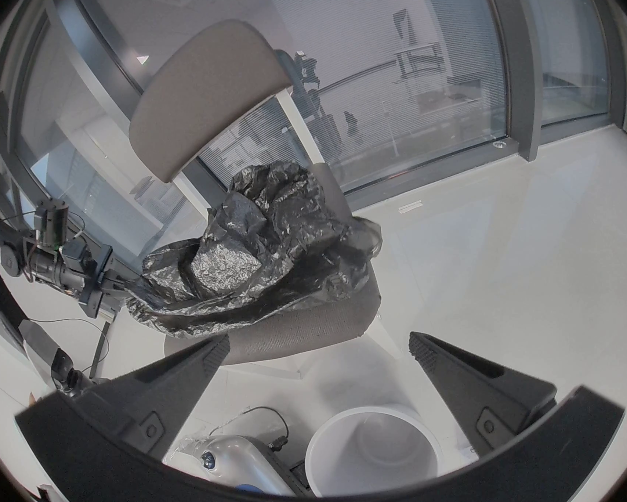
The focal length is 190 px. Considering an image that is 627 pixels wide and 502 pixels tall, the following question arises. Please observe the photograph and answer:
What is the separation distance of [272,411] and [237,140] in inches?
41.10

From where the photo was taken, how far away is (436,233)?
0.622m

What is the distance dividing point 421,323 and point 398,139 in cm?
72.9

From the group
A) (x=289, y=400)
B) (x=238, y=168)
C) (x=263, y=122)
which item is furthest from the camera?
(x=238, y=168)

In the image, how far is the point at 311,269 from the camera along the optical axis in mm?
163

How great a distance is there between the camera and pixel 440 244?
592mm

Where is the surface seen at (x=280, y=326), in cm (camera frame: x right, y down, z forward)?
(-3.4, 7.7, 18.7)

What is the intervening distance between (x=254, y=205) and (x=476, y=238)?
2.304 feet

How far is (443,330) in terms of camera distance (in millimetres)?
448

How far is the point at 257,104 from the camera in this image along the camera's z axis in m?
0.313

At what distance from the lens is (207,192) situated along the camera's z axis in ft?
2.455

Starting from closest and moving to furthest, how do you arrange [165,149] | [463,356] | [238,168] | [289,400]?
[463,356]
[165,149]
[289,400]
[238,168]

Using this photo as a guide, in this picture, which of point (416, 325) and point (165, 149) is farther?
point (416, 325)

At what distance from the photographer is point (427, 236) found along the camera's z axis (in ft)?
2.085

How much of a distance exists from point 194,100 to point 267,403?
871 mm

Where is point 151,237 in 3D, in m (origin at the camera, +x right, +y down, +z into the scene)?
(-1.164, -0.088, 1.116)

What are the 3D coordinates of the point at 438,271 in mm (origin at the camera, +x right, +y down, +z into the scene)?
(407, 70, 548)

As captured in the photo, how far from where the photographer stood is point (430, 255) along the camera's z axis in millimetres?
591

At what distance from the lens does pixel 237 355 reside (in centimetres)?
20.0

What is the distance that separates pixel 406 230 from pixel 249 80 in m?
0.692

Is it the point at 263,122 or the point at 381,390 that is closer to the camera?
the point at 381,390

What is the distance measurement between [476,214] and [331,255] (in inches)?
29.19

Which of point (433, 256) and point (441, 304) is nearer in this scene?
point (441, 304)
